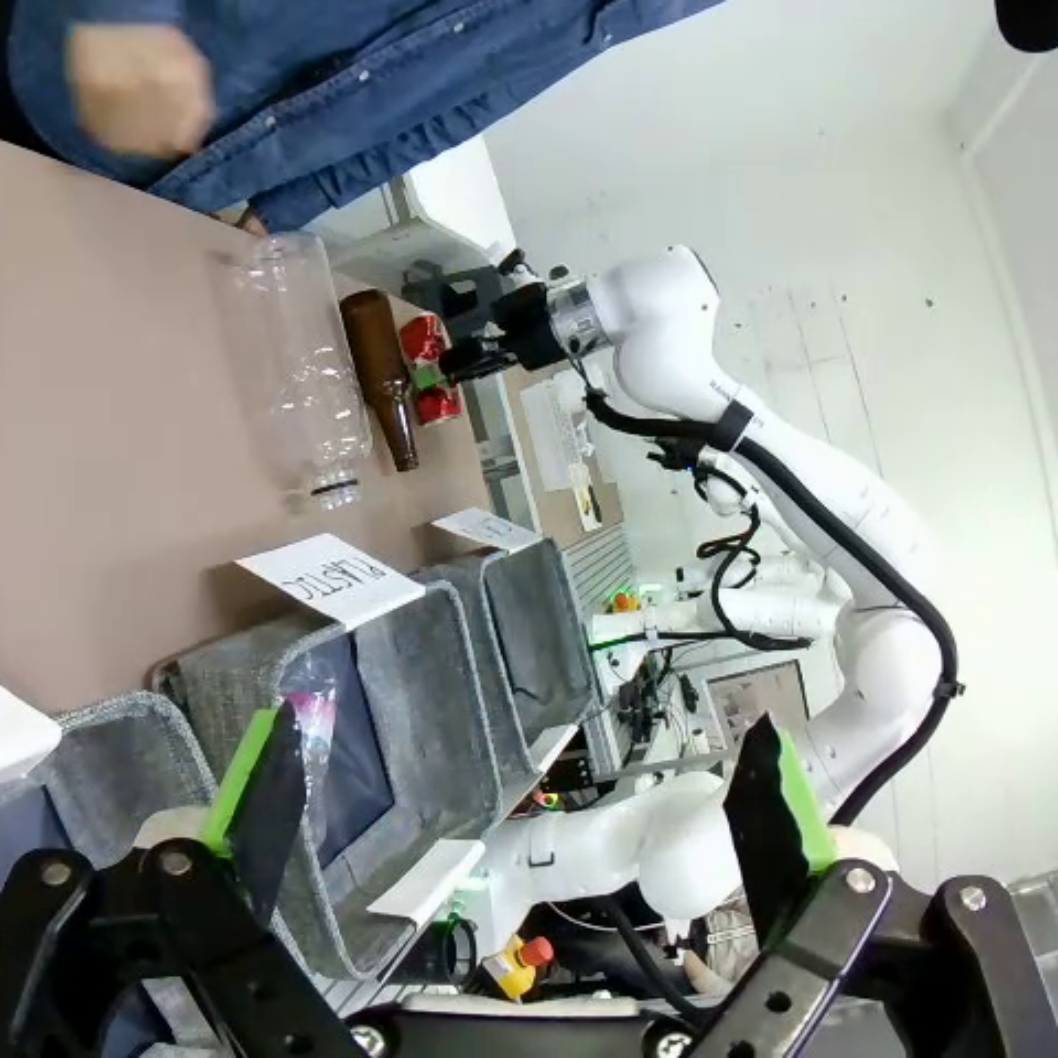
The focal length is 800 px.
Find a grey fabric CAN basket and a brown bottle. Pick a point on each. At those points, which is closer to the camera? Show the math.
Grey fabric CAN basket: pixel (415, 662), depth ≈ 71.0 cm
Brown bottle: pixel (366, 314), depth ≈ 81.6 cm
Comparison: 71.0 < 81.6
Answer: grey fabric CAN basket
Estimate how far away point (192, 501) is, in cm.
55.0
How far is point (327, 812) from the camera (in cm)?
60.0
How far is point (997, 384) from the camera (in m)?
2.868
